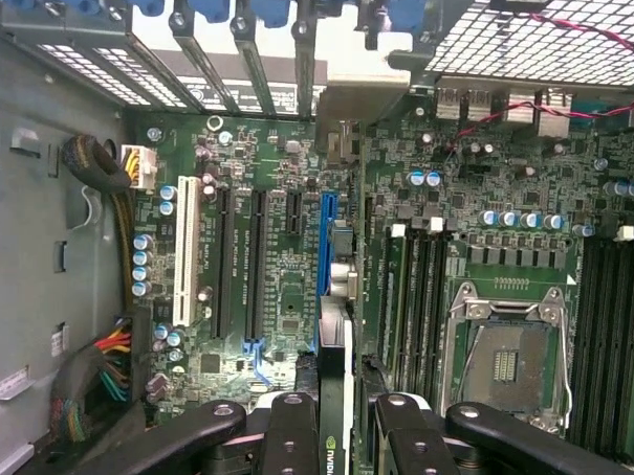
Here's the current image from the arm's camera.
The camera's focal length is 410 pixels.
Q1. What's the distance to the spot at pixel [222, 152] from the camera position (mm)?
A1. 245 millimetres, roughly.

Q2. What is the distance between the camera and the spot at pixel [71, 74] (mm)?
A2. About 177 millimetres from the camera.

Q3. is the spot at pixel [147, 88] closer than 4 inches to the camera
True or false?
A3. False

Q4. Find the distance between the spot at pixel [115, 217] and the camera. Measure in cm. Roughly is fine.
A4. Close to 24 centimetres.

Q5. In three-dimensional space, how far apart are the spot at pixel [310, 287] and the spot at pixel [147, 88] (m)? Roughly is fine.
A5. approx 0.14 metres

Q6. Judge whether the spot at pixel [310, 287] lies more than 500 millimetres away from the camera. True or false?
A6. False

